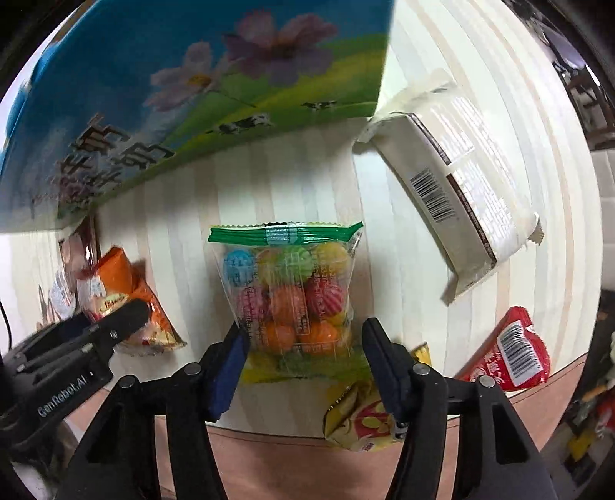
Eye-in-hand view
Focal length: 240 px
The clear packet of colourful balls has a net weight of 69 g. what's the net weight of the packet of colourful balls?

The packet's net weight is 69 g.

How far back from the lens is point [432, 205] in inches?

4.0 in.

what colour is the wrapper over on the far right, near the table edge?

Red, with a white barcode label

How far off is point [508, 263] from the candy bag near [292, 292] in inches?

5.1 in.

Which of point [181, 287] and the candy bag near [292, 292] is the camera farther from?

Point [181, 287].

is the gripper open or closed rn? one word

Open

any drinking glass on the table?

No, none in view

